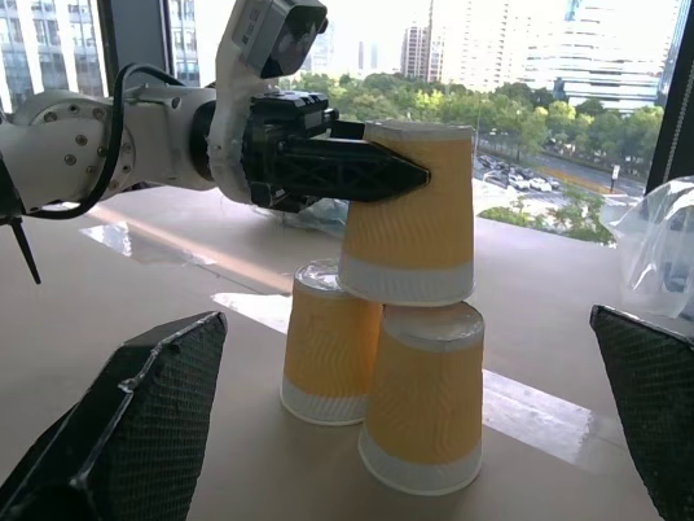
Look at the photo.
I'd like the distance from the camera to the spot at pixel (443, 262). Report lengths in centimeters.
Estimated at 24.8cm.

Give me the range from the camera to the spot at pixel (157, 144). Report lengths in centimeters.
Roughly 30.6cm from the viewpoint.

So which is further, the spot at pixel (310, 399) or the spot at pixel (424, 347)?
The more distant is the spot at pixel (310, 399).

